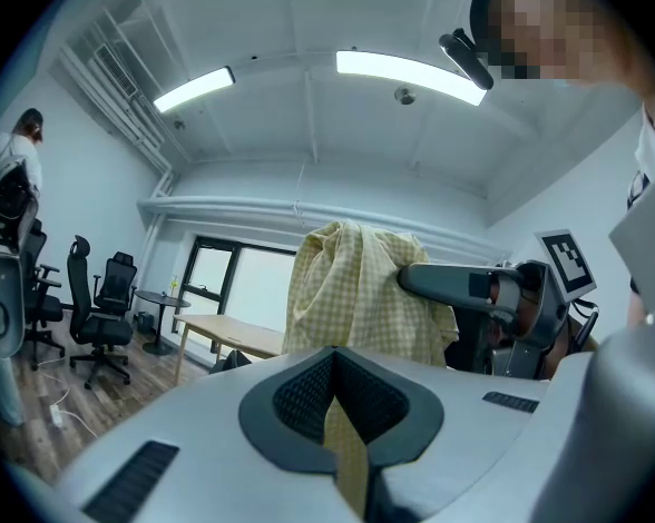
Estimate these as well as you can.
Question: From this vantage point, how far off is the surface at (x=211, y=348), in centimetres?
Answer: 215.9 centimetres, roughly.

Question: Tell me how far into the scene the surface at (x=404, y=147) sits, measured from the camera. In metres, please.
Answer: It's about 2.055 metres away.

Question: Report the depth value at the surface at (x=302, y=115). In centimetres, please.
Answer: Looks like 188.4 centimetres.

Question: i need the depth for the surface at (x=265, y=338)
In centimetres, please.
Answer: The depth is 145.2 centimetres.

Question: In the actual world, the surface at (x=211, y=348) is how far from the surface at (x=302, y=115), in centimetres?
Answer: I get 371.6 centimetres.

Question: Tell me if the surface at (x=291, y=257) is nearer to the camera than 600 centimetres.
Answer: yep

